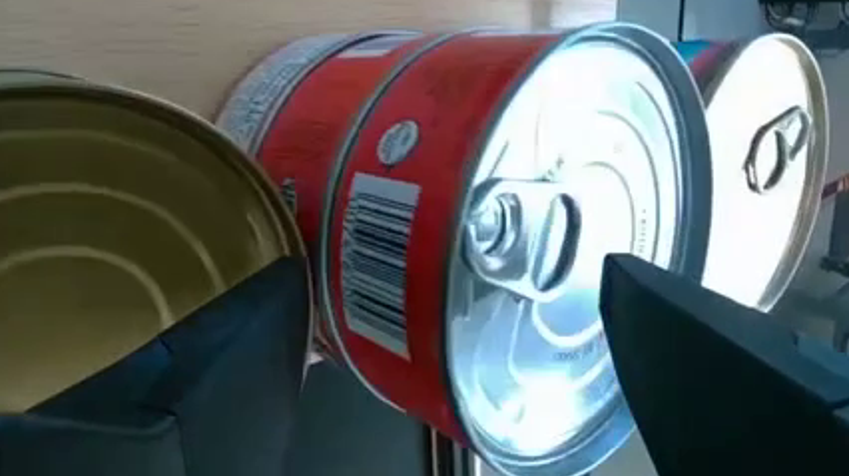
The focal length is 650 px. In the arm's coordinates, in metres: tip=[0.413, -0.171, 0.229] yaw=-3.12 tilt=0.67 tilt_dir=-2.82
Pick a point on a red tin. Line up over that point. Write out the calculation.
Red tin: at (511, 307)
Going straight down, the gripper lands at: (465, 278)
Offset right in the image ≈ 0.007 m
Offset up in the image ≈ -0.006 m
Image right, in the arm's axes = (cos(yaw), sin(yaw)) = (cos(-3.12), sin(-3.12)) = (-1.000, -0.022)
Image up, in the arm's axes = (-sin(yaw), cos(yaw)) = (0.022, -1.000)
Move = offset right × image right + offset up × image up = 0.007 × (-1.000, -0.022) + (-0.006) × (0.022, -1.000) = (-0.007, 0.006) m
New position = tip + move = (0.413, -0.171) + (-0.007, 0.006) = (0.406, -0.165) m
Distance to move = √((-0.007)² + 0.006²) = 0.009 m
Lined up already (within 0.02 m)? 0.009 < 0.02, so yes
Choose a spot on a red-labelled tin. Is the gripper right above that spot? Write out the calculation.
Red-labelled tin: at (539, 259)
Going straight down, the gripper lands at: (465, 278)
Offset right in the image ≈ 0.013 m
Offset up in the image ≈ 0.002 m
Image right, in the arm's axes = (cos(yaw), sin(yaw)) = (cos(-3.12), sin(-3.12)) = (-1.000, -0.022)
Image up, in the arm's axes = (-sin(yaw), cos(yaw)) = (0.022, -1.000)
Move = offset right × image right + offset up × image up = 0.013 × (-1.000, -0.022) + 0.002 × (0.022, -1.000) = (-0.013, -0.002) m
New position = tip + move = (0.413, -0.171) + (-0.013, -0.002) = (0.400, -0.173) m
Distance to move = √((-0.013)² + (-0.002)²) = 0.013 m
Lined up (within 0.02 m)? 0.013 < 0.02, so yes
